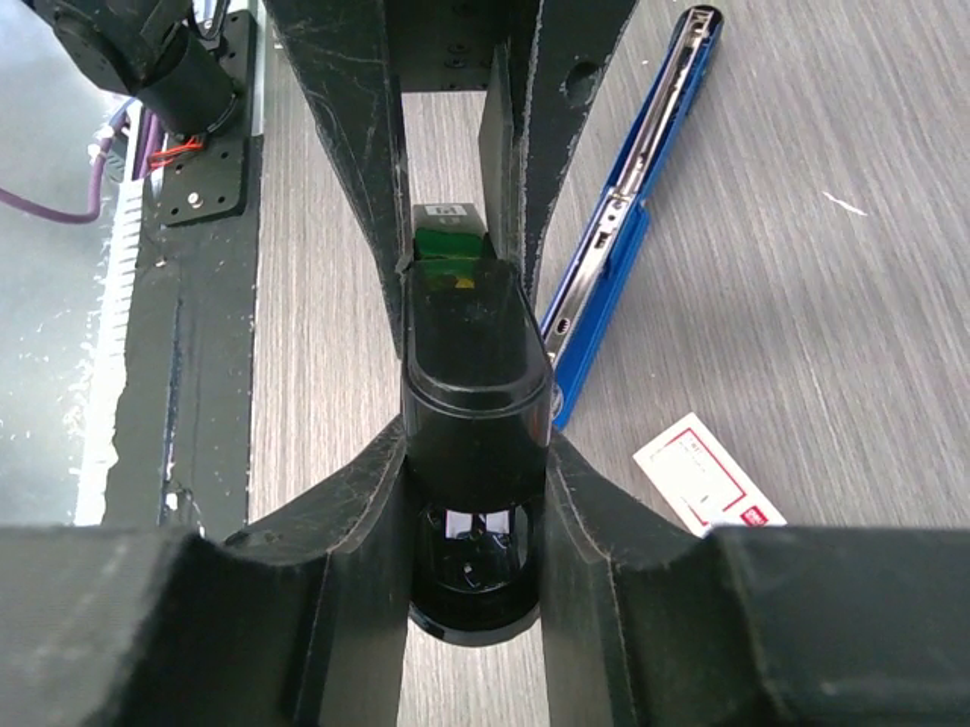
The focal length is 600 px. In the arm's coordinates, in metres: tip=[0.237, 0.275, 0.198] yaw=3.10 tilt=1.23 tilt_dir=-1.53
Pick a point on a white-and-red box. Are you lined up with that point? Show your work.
White-and-red box: at (691, 470)
Spot straight below the gripper: (476, 434)
Offset right in the image ≈ 0.071 m
Offset up in the image ≈ 0.017 m (measured parallel to the ground, though from here the point appears below the landing spot)
Image right, in the arm's axes = (cos(yaw), sin(yaw)) = (cos(3.10), sin(3.10)) = (-0.999, 0.042)
Image up, in the arm's axes = (-sin(yaw), cos(yaw)) = (-0.042, -0.999)
Move = offset right × image right + offset up × image up = 0.071 × (-0.999, 0.042) + 0.017 × (-0.042, -0.999) = (-0.072, -0.014) m
New position = tip + move = (0.237, 0.275) + (-0.072, -0.014) = (0.165, 0.261) m
Length of the move = √((-0.072)² + (-0.014)²) = 0.073 m
Lined up (within 0.02 m)? 0.073 ≥ 0.02, so no
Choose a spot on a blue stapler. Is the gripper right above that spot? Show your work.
Blue stapler: at (584, 303)
Spot straight below the gripper: (476, 434)
Offset right in the image ≈ 0.023 m
Offset up in the image ≈ 0.104 m
Image right, in the arm's axes = (cos(yaw), sin(yaw)) = (cos(3.10), sin(3.10)) = (-0.999, 0.042)
Image up, in the arm's axes = (-sin(yaw), cos(yaw)) = (-0.042, -0.999)
Move = offset right × image right + offset up × image up = 0.023 × (-0.999, 0.042) + 0.104 × (-0.042, -0.999) = (-0.027, -0.103) m
New position = tip + move = (0.237, 0.275) + (-0.027, -0.103) = (0.210, 0.172) m
Length of the move = √((-0.027)² + (-0.103)²) = 0.106 m
Lined up (within 0.02 m)? 0.106 ≥ 0.02, so no
